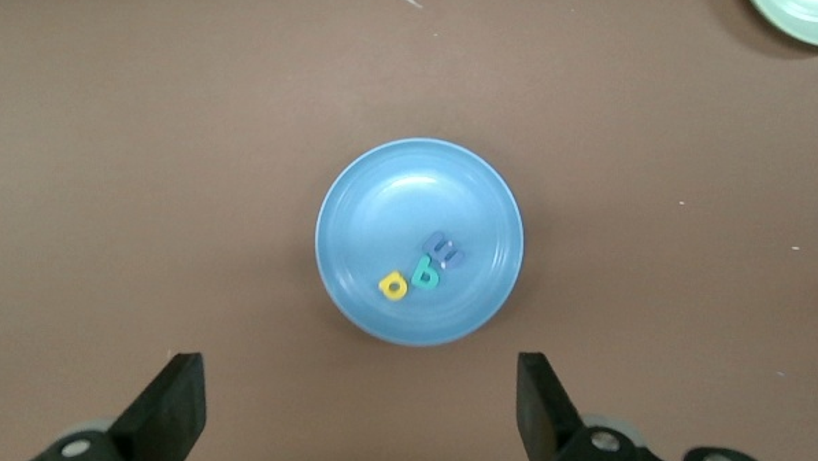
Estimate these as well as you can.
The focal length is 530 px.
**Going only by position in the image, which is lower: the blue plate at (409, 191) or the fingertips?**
the fingertips

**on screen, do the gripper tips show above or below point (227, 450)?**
above

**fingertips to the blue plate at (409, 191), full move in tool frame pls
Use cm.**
right: 2.2 / up: 0.3 / forward: 36.1

